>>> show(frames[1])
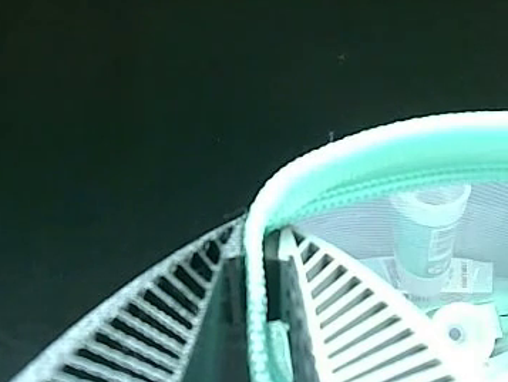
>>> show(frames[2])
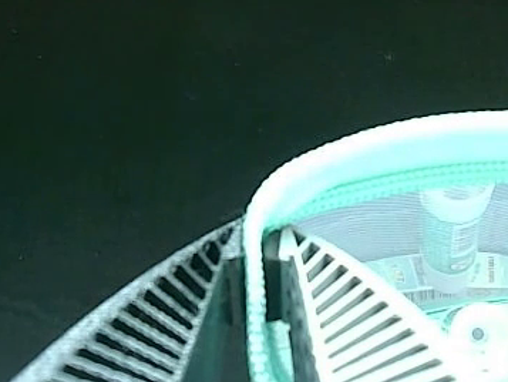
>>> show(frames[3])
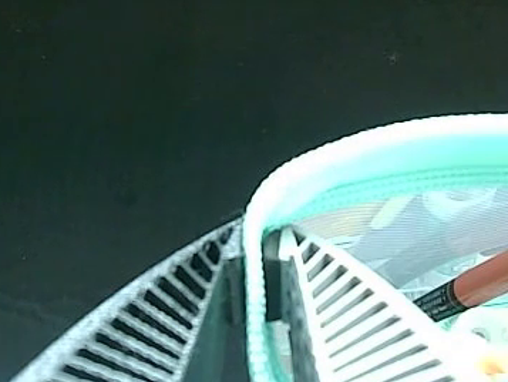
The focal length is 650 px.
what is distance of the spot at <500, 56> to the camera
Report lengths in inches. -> 11.0
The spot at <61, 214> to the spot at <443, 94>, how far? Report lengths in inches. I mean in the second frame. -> 7.4
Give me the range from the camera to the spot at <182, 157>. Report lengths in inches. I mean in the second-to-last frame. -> 12.1
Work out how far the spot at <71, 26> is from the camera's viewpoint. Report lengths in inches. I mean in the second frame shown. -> 12.6
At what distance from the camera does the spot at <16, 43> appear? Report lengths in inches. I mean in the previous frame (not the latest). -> 12.6
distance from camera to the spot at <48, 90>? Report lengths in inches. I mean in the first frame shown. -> 11.9
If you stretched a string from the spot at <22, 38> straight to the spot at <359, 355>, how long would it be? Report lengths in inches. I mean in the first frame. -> 10.3
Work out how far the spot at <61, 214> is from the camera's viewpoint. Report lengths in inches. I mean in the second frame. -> 12.0
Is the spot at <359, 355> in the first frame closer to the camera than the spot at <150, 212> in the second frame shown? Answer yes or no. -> Yes
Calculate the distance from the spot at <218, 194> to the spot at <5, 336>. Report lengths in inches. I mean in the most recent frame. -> 4.1
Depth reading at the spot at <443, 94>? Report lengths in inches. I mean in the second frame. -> 12.0
